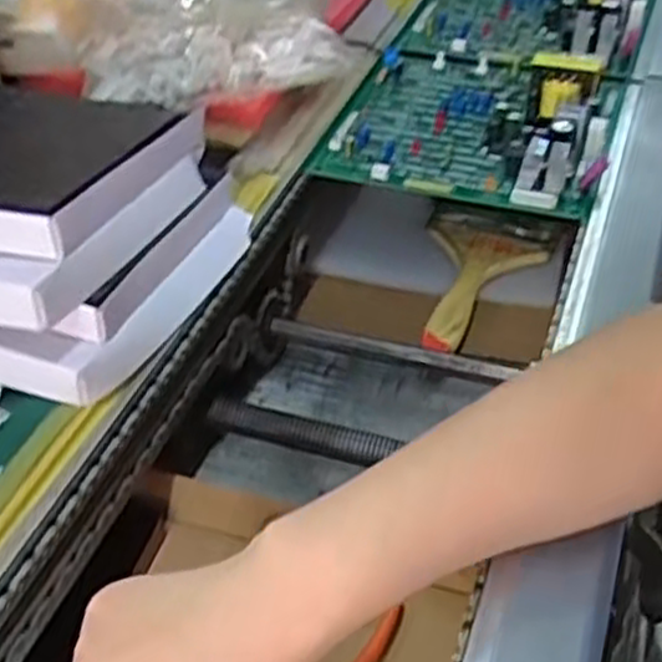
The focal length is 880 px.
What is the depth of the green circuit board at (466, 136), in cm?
59.3
